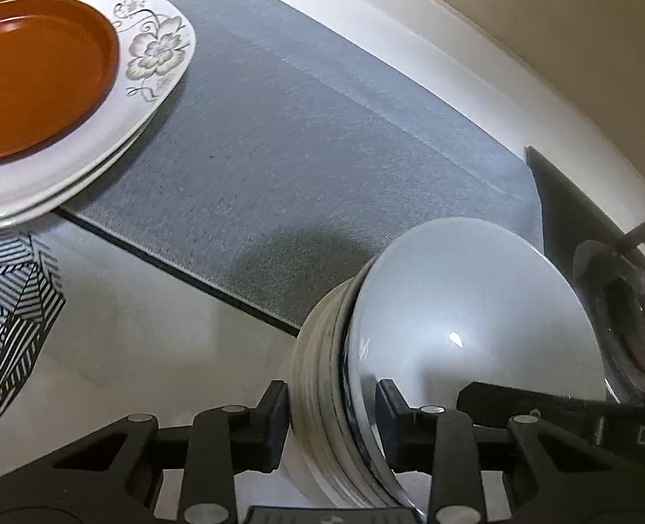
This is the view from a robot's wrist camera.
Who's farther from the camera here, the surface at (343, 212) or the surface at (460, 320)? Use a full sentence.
Between the surface at (343, 212) and the surface at (460, 320), the more distant from the lens is the surface at (343, 212).
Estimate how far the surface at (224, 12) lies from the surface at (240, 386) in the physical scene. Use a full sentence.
The distance separating the surface at (240, 386) and the surface at (224, 12) is roughly 29.4 cm.
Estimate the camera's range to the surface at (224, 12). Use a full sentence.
In this image, the depth of the surface at (224, 12) is roughly 30.8 cm.
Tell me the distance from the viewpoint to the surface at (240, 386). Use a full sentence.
Relative to the camera, the surface at (240, 386) sits at a depth of 18.7 cm.
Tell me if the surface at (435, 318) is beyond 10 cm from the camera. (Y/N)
Y
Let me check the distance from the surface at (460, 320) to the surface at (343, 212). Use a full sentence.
The estimated distance from the surface at (343, 212) to the surface at (460, 320) is 11.1 cm.
